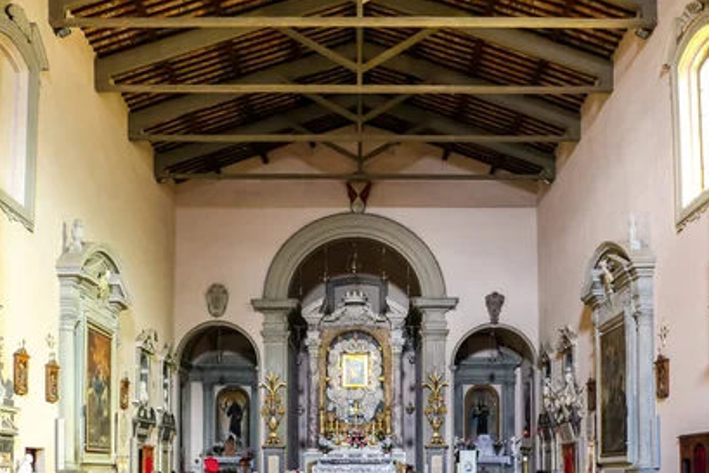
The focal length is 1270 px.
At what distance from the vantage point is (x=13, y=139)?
1718cm

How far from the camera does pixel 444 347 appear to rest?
97.4 ft

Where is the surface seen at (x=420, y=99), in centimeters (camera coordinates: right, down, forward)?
(141, -294, 2720)

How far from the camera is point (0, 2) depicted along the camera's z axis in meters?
15.6

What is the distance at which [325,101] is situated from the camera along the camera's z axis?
25054 millimetres

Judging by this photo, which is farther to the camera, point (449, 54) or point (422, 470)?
point (422, 470)

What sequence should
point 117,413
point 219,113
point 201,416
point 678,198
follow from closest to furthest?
1. point 678,198
2. point 117,413
3. point 219,113
4. point 201,416

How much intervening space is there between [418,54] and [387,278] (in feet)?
30.2

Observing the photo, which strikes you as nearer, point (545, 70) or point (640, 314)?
point (640, 314)

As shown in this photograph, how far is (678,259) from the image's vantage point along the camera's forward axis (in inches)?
682

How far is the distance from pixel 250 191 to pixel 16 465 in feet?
47.1

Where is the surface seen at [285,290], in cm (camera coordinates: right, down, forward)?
(-163, 126, 2979)

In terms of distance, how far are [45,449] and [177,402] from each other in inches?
466

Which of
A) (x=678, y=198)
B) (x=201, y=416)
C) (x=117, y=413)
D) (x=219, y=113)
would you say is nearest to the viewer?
(x=678, y=198)

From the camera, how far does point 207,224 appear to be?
30.2 metres

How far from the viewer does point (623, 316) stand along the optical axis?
1989 cm

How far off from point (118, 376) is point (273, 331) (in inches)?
292

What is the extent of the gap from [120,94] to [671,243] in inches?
427

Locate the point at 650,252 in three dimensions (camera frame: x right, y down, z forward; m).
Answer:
(4.37, 0.23, 18.74)

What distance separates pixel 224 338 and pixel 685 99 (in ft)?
60.7

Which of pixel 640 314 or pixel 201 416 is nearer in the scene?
pixel 640 314

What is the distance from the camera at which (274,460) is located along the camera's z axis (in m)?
28.9

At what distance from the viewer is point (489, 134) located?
28.2 metres
